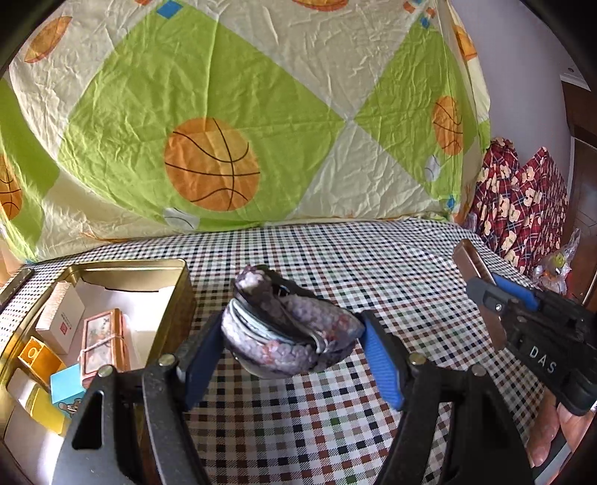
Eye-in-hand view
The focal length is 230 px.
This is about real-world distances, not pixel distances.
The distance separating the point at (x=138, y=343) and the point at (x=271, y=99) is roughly 37.5 cm.
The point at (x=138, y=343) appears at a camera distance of 17.4 cm.
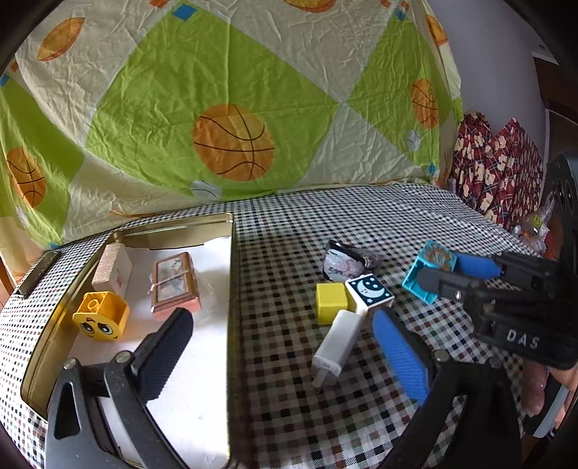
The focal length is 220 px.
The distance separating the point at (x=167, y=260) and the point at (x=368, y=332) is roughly 20.7 cm.
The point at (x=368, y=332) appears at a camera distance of 18.0 cm.
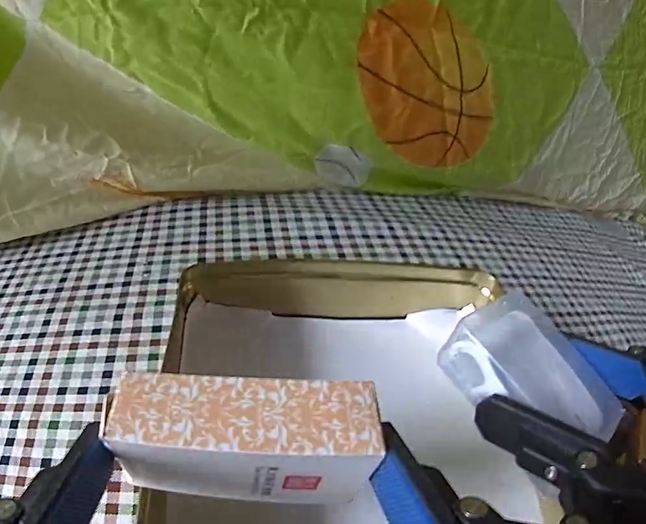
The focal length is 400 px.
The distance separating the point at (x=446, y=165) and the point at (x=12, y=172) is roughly 40.3 cm.
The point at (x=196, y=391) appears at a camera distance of 9.9 cm.
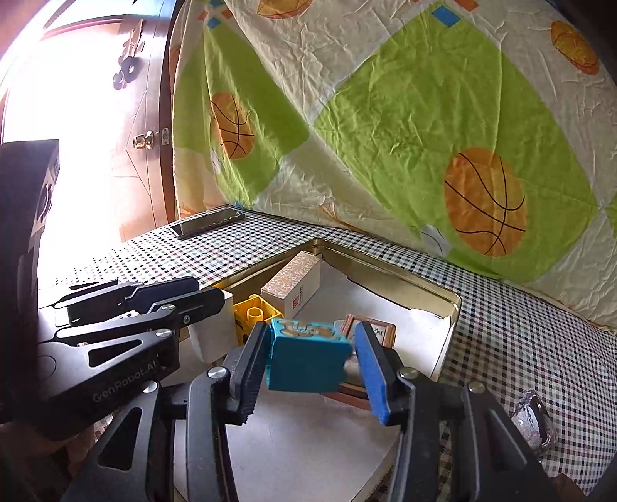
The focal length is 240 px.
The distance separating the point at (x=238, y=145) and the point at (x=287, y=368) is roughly 48.9 cm.
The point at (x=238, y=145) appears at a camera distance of 45.2 cm.
